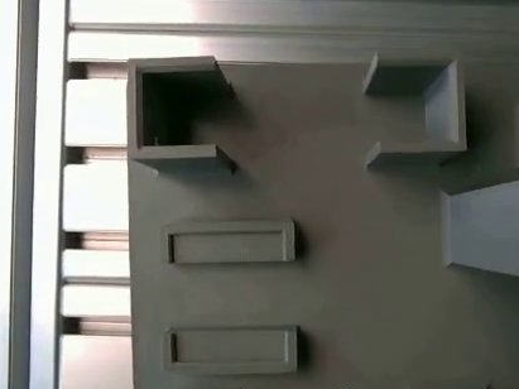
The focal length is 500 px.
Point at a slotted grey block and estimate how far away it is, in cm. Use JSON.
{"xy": [245, 350], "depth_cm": 21.5}
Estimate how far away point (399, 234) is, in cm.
22.4
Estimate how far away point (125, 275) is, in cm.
23.2
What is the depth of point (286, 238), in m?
0.213
